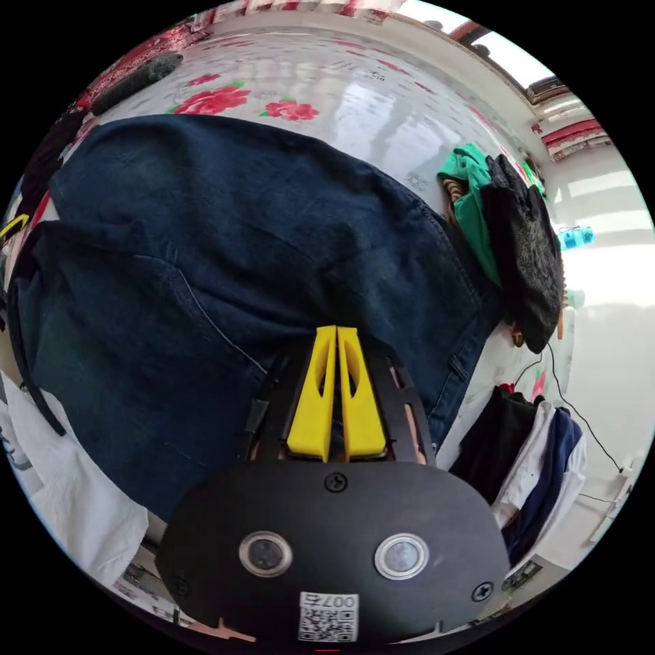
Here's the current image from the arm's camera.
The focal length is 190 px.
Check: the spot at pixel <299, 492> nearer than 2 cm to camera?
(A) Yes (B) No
(B) No
